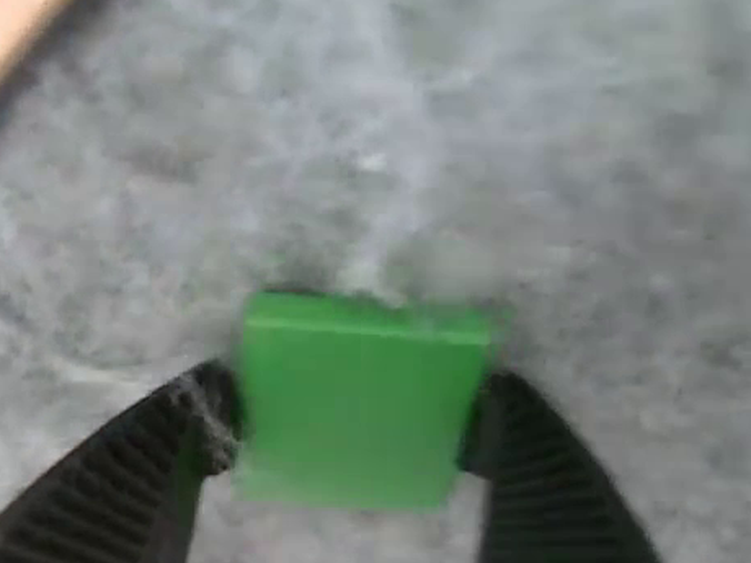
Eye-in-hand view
Jaw opening for the green square at (356, 389)? Answer: ~35 millimeters
